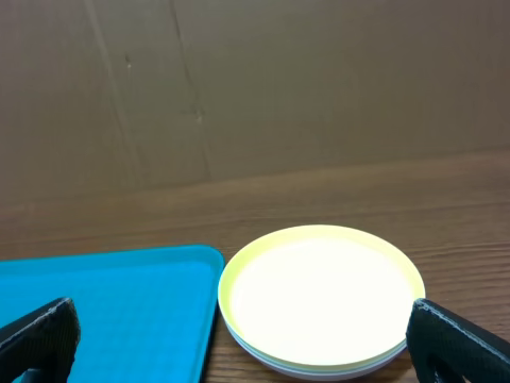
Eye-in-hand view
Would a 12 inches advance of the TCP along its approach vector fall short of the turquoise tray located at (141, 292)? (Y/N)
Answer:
N.
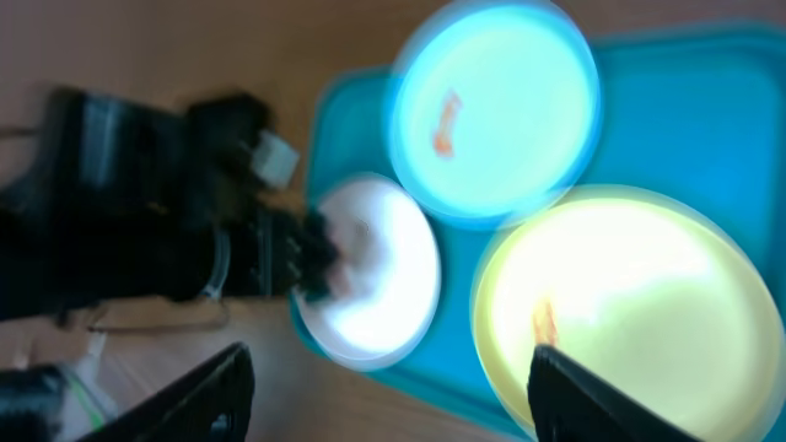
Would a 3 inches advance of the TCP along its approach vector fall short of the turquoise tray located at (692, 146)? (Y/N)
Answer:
Y.
